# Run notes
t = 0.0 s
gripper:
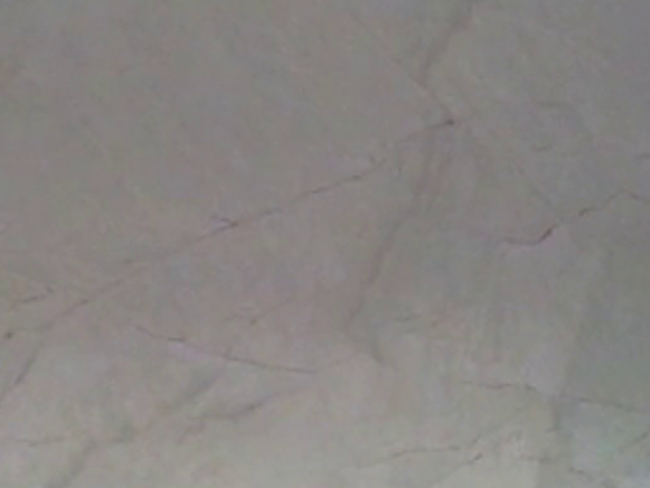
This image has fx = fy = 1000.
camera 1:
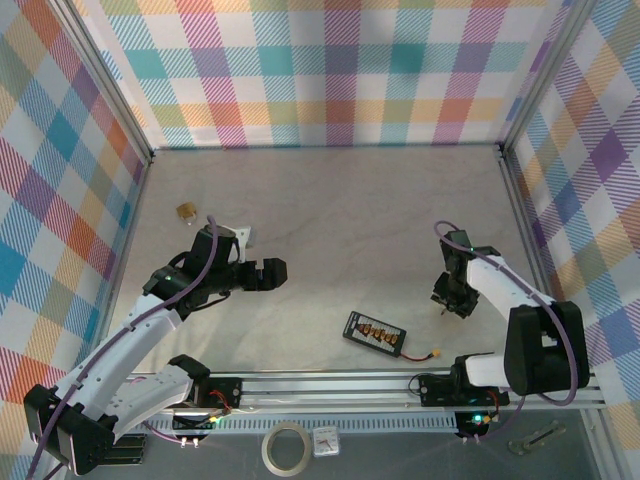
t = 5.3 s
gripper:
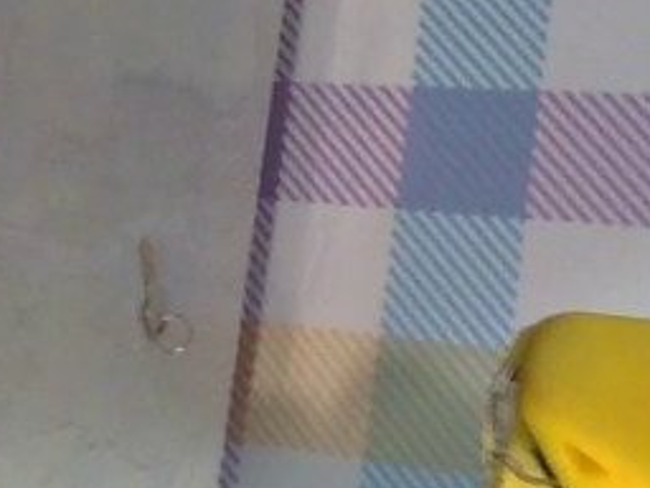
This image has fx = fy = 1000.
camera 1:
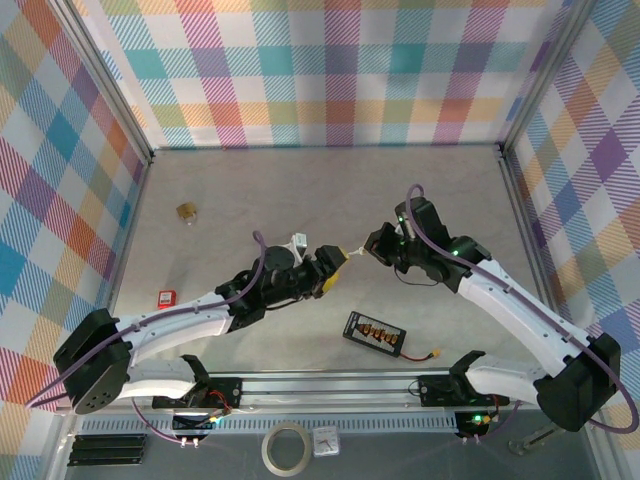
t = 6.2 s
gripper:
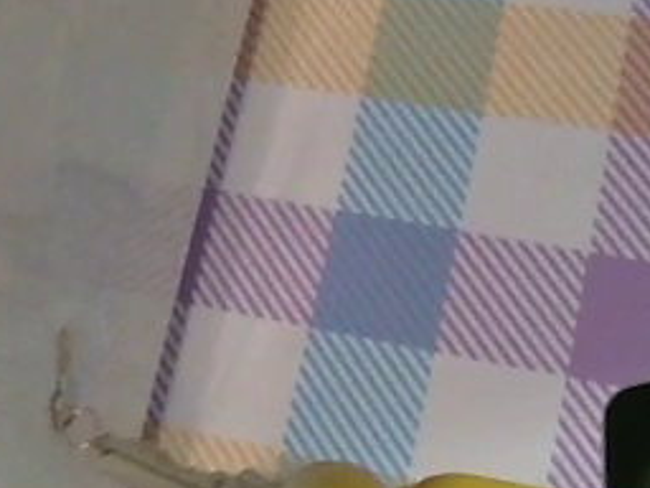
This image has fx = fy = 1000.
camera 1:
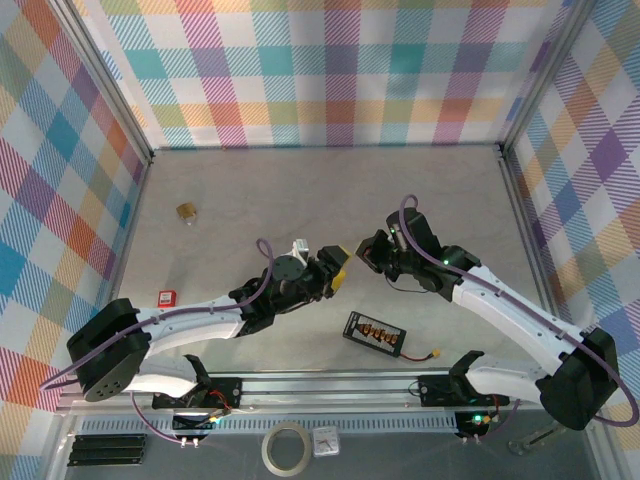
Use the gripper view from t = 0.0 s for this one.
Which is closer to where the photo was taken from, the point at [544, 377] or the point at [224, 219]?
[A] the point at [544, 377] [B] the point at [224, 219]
[B] the point at [224, 219]

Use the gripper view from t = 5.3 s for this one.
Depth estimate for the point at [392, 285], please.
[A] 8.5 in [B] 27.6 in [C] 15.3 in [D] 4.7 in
[B] 27.6 in

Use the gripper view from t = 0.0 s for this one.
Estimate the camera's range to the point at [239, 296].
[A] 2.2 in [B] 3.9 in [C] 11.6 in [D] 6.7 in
[C] 11.6 in

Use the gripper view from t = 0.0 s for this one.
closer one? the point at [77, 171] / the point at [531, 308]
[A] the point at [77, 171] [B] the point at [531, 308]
[A] the point at [77, 171]

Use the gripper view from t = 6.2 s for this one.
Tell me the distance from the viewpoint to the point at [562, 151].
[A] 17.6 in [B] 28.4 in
[B] 28.4 in

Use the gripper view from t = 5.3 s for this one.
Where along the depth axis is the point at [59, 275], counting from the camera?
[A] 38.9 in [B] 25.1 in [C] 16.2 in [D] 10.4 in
[C] 16.2 in

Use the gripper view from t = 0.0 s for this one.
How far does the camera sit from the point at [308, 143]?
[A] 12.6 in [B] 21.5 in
[A] 12.6 in

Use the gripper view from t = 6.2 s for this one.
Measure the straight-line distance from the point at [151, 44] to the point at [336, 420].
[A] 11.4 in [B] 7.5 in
[A] 11.4 in

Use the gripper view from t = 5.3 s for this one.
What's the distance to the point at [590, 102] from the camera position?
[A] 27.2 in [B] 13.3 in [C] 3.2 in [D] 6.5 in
[A] 27.2 in

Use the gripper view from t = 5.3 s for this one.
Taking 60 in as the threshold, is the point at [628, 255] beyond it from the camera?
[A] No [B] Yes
[A] No

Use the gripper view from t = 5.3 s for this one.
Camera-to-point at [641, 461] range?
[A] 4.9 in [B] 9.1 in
[A] 4.9 in

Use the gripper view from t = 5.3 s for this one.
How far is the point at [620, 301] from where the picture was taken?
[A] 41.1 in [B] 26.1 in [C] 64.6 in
[B] 26.1 in

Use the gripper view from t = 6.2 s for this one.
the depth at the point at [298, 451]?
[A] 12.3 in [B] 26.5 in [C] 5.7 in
[B] 26.5 in

